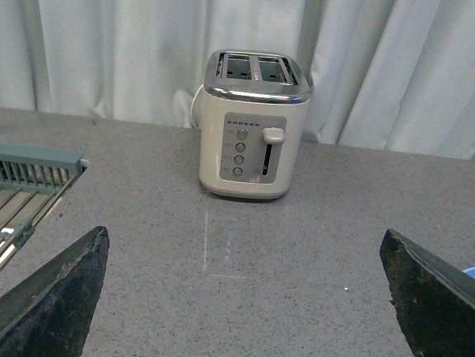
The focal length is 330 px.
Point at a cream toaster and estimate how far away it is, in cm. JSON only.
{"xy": [256, 91], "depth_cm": 43.3}
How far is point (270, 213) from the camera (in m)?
0.512
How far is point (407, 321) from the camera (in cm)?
8.6
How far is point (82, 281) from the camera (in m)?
0.082
